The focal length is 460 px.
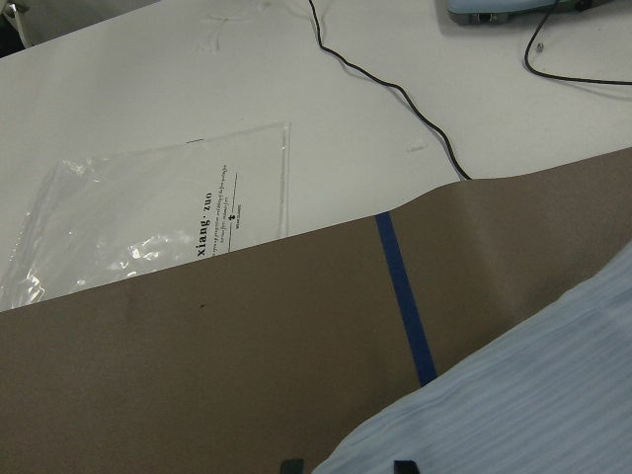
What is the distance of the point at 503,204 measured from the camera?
11.64 inches

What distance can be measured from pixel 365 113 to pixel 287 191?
136 millimetres

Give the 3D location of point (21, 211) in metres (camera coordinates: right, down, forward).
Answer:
(-0.383, -0.036, 0.595)

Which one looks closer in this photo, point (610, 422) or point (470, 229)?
point (610, 422)

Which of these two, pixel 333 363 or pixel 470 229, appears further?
pixel 470 229

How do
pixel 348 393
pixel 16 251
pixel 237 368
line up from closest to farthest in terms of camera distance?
pixel 348 393 < pixel 237 368 < pixel 16 251

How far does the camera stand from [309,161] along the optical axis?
1.680ft

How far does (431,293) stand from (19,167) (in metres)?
0.638

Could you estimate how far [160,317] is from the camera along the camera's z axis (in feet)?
1.047

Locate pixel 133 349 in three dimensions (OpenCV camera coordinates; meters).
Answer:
(-0.124, 0.074, 0.311)

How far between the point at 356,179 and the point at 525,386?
293 mm

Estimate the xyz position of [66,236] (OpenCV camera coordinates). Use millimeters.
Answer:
(-292, -4, 537)

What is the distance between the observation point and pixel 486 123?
0.479 meters

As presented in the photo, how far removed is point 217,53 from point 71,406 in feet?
1.811

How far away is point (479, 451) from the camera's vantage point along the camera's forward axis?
0.212 meters

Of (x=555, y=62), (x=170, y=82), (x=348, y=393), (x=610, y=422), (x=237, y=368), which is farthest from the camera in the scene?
(x=170, y=82)

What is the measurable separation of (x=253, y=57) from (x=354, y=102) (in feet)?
0.652

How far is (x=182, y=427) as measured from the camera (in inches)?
10.69

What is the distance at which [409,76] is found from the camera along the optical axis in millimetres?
552

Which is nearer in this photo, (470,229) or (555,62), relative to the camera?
(470,229)

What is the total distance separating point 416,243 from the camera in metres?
0.297

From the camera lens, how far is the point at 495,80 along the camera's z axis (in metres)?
0.511

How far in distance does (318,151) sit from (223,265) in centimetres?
23.2
